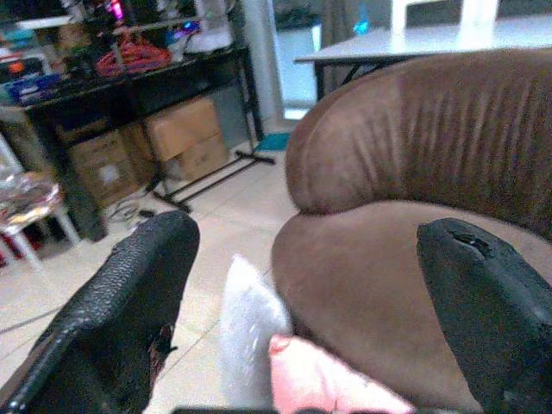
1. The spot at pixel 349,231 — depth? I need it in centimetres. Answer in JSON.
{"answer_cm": 82.5}
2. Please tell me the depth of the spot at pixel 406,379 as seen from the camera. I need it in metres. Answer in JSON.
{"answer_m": 0.543}
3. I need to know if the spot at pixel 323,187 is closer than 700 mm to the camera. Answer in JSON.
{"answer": false}
